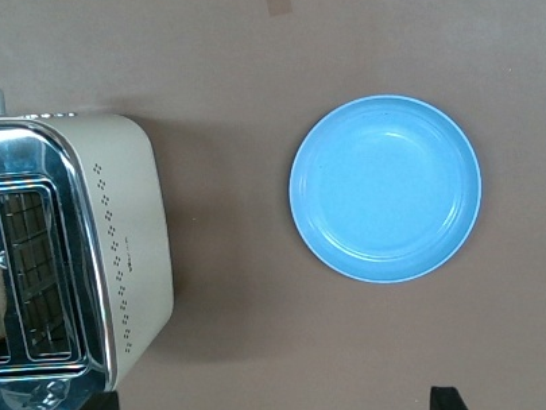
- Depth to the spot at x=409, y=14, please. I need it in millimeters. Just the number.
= 521
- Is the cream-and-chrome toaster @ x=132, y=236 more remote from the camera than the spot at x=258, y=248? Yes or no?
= No
